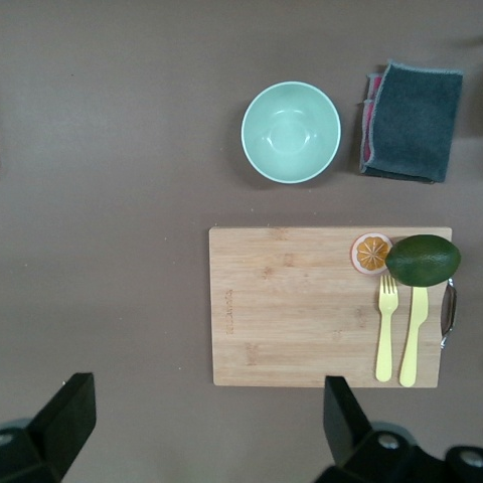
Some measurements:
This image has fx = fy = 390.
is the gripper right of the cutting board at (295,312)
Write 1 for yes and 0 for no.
0
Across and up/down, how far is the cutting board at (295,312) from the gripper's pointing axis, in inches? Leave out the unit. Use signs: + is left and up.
-3.7, -3.3
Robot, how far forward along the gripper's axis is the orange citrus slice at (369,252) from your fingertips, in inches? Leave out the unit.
14.4
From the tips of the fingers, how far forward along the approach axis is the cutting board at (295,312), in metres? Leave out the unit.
0.383
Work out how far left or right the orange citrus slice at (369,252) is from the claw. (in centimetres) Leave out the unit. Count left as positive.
-19.2
